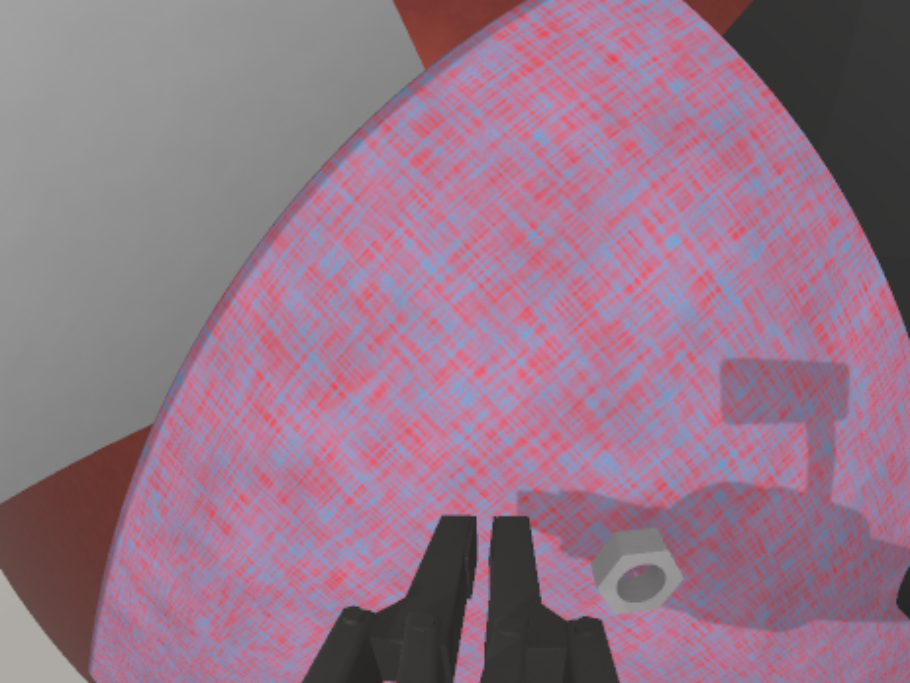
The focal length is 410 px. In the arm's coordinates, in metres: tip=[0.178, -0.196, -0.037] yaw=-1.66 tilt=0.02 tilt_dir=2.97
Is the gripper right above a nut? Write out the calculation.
Nut: pixel (642, 585)
Spot straight below the gripper: (492, 486)
Gap right in the image ≈ 0.064 m
Gap up in the image ≈ -0.046 m
Image right, in the arm's axes = (cos(yaw), sin(yaw)) = (cos(-1.66), sin(-1.66)) = (-0.089, -0.996)
Image up, in the arm's axes = (-sin(yaw), cos(yaw)) = (0.996, -0.089)
Move = gap right * image right + gap up * image up = 0.064 * (-0.089, -0.996) + (-0.046) * (0.996, -0.089) = (-0.052, -0.060) m
Goal = tip + move = (0.178, -0.196) + (-0.052, -0.060) = (0.126, -0.256) m
Length of the move = sqrt((-0.052)^2 + (-0.060)^2) = 0.079 m
Lined up (within 0.02 m)? 0.079 >= 0.02, so no
